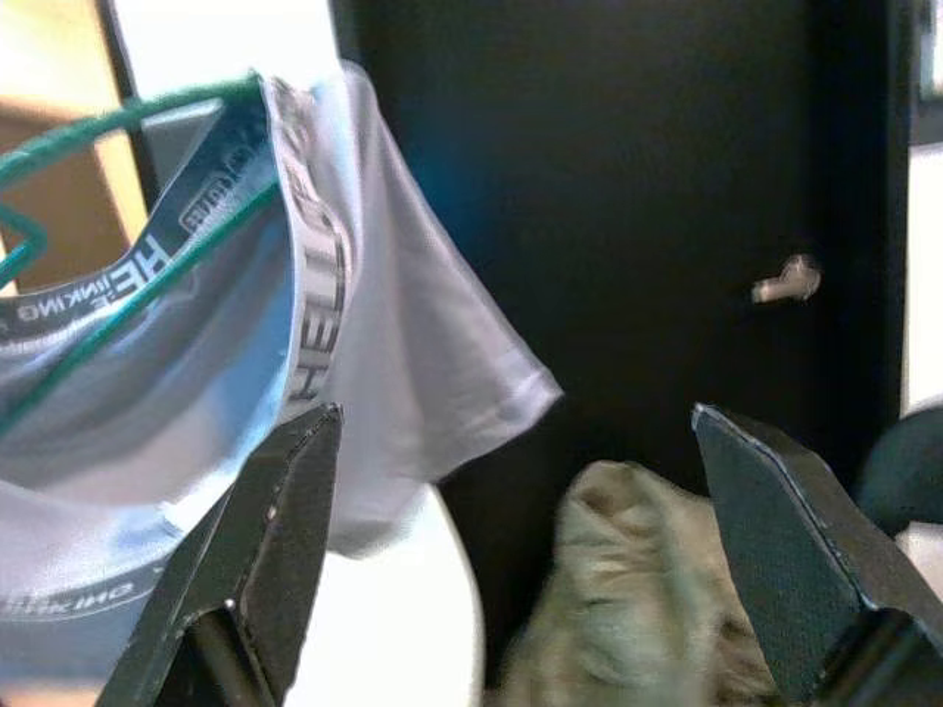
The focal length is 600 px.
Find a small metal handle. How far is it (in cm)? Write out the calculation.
Position in the image: (783, 282)
Edges: (762, 304), (818, 264)
Span in pixels = √((818 − 762)² + (304 − 264)²) = 69 px
Real span ≈ 11.6 cm
Distance = focal length × real span / span in pixels = 600 × 11.6 / 69 = 100.9 cm
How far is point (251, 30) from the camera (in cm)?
92.8
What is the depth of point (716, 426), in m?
0.105
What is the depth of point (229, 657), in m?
0.066
